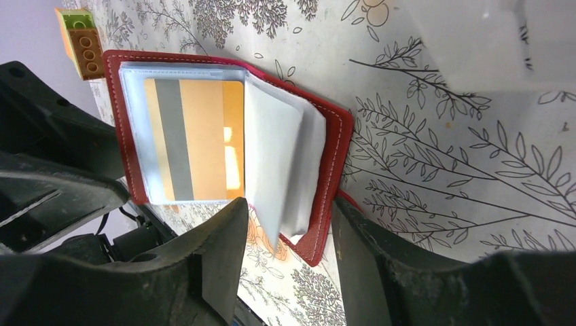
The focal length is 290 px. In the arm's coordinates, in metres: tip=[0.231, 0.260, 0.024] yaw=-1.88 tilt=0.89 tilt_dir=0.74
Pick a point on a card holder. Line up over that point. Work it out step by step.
Card holder: pixel (308, 248)
Spot straight below the gripper: (297, 198)
Error right in the image ≈ -0.002 m
Error up in the image ≈ -0.043 m
Image right, in the arm's axes = (cos(yaw), sin(yaw)) = (cos(-1.88), sin(-1.88)) = (-0.304, -0.953)
Image up, in the arm's axes = (-sin(yaw), cos(yaw)) = (0.953, -0.304)
Move = error right × image right + error up × image up = -0.002 × (-0.304, -0.953) + (-0.043) × (0.953, -0.304) = (-0.040, 0.015) m
Goal = tip + move = (0.231, 0.260) + (-0.040, 0.015) = (0.191, 0.275) m
Length of the move = √((-0.040)² + 0.015²) = 0.043 m
Lined up before the move (within 0.02 m)? 0.043 ≥ 0.02, so no
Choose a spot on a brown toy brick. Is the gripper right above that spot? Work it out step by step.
Brown toy brick: pixel (85, 41)
Spot straight below the gripper: (297, 198)
Error right in the image ≈ -0.387 m
Error up in the image ≈ 0.058 m
Image right, in the arm's axes = (cos(yaw), sin(yaw)) = (cos(-1.88), sin(-1.88)) = (-0.304, -0.953)
Image up, in the arm's axes = (-sin(yaw), cos(yaw)) = (0.953, -0.304)
Move = error right × image right + error up × image up = -0.387 × (-0.304, -0.953) + 0.058 × (0.953, -0.304) = (0.173, 0.351) m
Goal = tip + move = (0.231, 0.260) + (0.173, 0.351) = (0.404, 0.611) m
Length of the move = √(0.173² + 0.351²) = 0.391 m
Lined up (within 0.02 m)? 0.391 ≥ 0.02, so no
